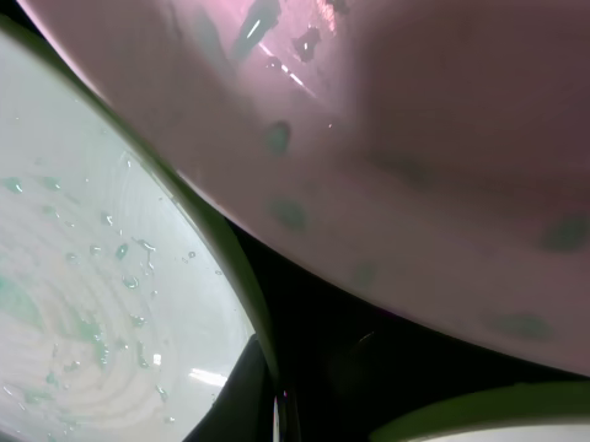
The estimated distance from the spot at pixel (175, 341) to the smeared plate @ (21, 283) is 2.1 inches.
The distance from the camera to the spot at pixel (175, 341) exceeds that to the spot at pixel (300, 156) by 1.2 inches.
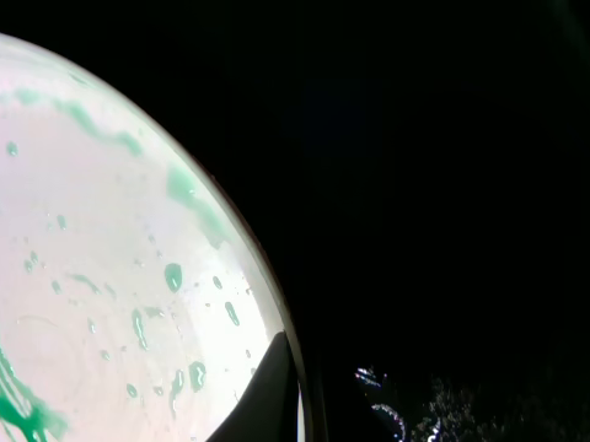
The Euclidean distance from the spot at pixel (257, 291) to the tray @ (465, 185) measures 2.1 inches.
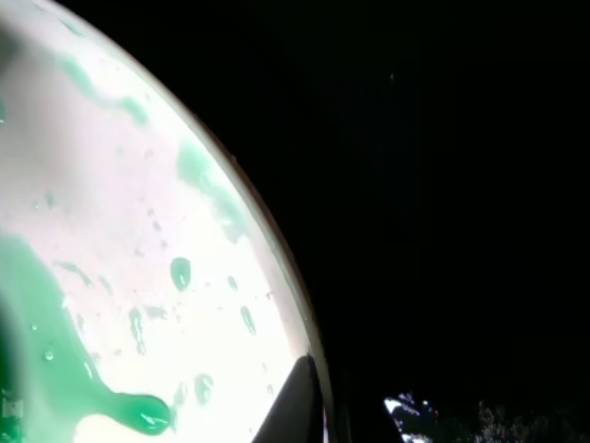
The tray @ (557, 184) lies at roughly 3.1 inches from the camera.
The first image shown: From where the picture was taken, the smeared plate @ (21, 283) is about 4.8 inches away.
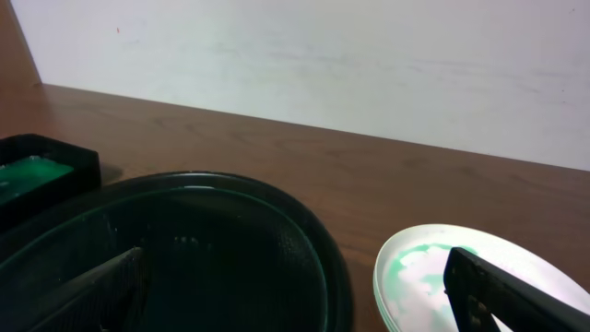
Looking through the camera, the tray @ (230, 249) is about 12.7 inches away.
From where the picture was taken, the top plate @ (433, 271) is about 11.5 inches away.
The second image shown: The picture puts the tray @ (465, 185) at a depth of 3.2 inches.
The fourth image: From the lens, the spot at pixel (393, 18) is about 19.5 inches away.
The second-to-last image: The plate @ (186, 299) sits 4.5 inches from the camera.
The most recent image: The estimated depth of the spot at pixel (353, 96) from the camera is 22.7 inches.
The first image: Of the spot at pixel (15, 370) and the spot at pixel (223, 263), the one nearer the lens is the spot at pixel (223, 263).
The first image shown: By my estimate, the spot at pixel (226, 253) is 3.9 inches from the camera.
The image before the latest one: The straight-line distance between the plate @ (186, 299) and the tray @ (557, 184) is 3.3 inches.
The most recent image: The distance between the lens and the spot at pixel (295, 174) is 18.5 inches.
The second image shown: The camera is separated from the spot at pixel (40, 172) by 4.4 inches.
